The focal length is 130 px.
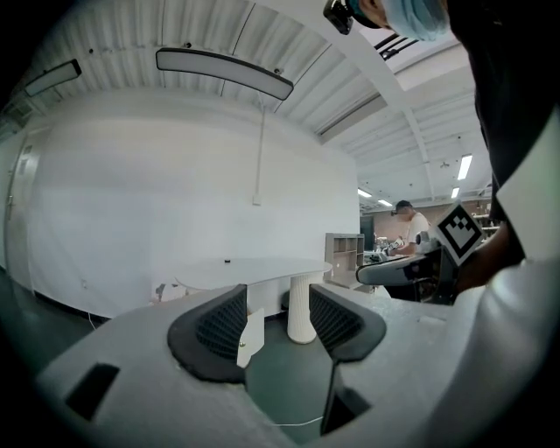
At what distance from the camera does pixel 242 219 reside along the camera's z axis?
1.220 metres

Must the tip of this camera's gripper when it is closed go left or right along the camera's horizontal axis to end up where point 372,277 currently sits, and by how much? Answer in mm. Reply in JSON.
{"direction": "right", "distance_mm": 118}

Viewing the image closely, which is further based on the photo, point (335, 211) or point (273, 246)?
point (335, 211)

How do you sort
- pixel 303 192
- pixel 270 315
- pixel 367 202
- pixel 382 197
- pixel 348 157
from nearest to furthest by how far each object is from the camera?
pixel 270 315, pixel 303 192, pixel 348 157, pixel 382 197, pixel 367 202

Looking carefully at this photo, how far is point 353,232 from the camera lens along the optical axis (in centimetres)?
209.6

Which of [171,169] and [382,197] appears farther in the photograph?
[382,197]

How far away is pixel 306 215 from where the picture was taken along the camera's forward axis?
5.268ft

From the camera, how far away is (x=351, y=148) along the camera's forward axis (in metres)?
2.182

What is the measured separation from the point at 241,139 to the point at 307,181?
0.948 meters

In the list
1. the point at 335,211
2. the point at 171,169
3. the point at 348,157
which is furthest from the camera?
the point at 348,157

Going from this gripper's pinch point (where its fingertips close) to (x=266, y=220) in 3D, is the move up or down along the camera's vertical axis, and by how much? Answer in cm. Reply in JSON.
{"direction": "up", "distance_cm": 6.0}

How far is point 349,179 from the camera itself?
2.207 metres

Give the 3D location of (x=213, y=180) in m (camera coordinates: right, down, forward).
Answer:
(-0.618, -0.376, 1.105)

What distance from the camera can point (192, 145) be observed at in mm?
1012

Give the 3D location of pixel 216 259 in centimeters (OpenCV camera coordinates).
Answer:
(-56.2, 33.4, 107.0)

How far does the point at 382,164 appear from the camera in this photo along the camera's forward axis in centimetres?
246.9

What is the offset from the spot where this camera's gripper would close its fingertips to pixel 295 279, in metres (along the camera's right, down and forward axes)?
(0.117, 0.439, 0.949)

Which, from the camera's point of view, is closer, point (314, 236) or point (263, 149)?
point (263, 149)

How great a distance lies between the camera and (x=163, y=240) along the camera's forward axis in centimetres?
86.8

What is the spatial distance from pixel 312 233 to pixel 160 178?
5.595ft

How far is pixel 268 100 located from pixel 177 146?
1.230m

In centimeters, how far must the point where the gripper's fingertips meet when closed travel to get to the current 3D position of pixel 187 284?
64.0

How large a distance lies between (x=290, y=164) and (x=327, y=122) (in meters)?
0.997

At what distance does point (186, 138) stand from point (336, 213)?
6.832 ft

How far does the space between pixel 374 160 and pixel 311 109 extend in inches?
75.22

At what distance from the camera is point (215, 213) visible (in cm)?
110.3

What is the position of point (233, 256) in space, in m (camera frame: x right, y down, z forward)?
(-0.432, 0.323, 1.146)
